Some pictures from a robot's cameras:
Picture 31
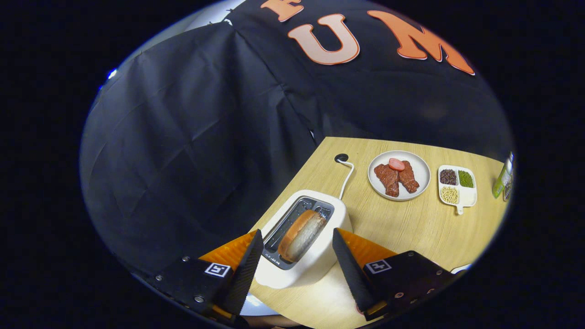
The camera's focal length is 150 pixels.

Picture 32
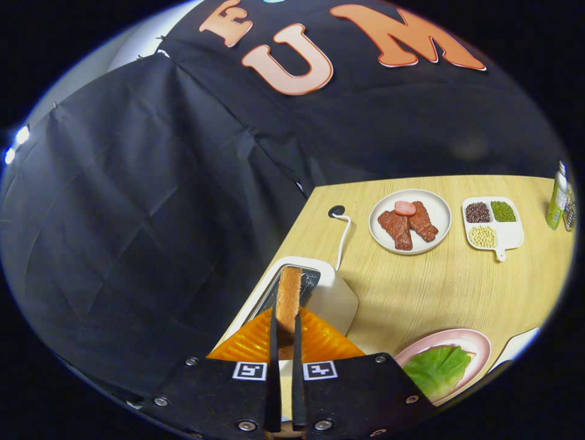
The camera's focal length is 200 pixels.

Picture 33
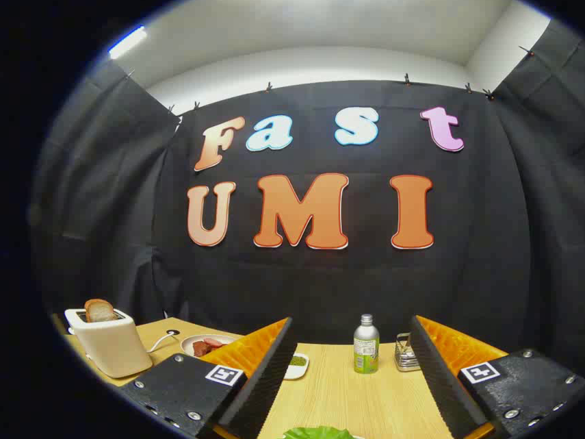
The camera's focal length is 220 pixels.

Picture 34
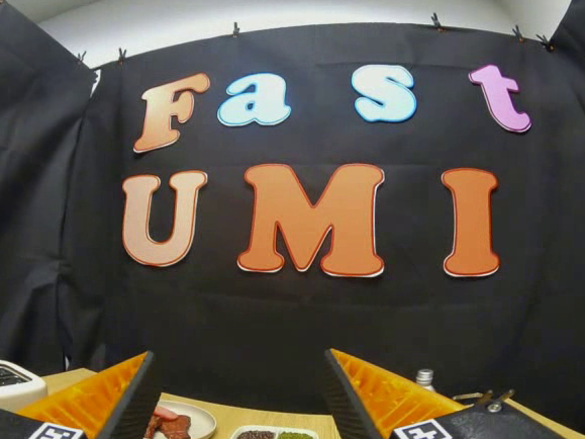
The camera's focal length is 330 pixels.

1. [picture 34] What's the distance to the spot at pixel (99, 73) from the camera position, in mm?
The spot at pixel (99, 73) lies at roughly 1357 mm from the camera.
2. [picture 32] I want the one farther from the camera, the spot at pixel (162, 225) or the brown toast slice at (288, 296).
Of the two, the spot at pixel (162, 225) and the brown toast slice at (288, 296), the farther is the spot at pixel (162, 225).
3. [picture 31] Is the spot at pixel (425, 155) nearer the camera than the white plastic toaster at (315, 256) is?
No.
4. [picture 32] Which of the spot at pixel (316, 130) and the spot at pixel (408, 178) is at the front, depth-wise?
From the camera's viewpoint, the closer of the spot at pixel (316, 130) and the spot at pixel (408, 178) is the spot at pixel (408, 178).
